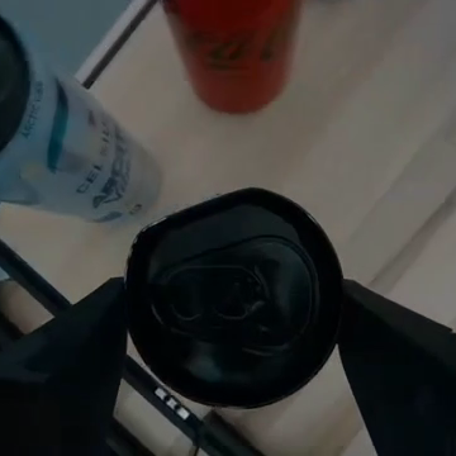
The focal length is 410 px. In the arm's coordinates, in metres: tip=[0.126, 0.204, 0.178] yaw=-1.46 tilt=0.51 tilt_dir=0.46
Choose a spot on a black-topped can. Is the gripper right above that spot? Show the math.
Black-topped can: at (236, 298)
Spot straight below the gripper: (242, 303)
Error right in the picture: about -0.001 m
Error up in the picture: about 0.002 m
Picture right, in the arm's axes = (cos(yaw), sin(yaw)) = (cos(-1.46), sin(-1.46)) = (0.111, -0.994)
Picture up, in the arm's axes = (-sin(yaw), cos(yaw)) = (0.994, 0.111)
Move = error right * picture right + error up * picture up = -0.001 * (0.111, -0.994) + 0.002 * (0.994, 0.111) = (0.002, 0.001) m
Target = tip + move = (0.126, 0.204) + (0.002, 0.001) = (0.128, 0.205) m
Distance to move = sqrt(0.002^2 + 0.001^2) = 0.002 m
Lined up (within 0.02 m)? 0.002 < 0.02, so yes
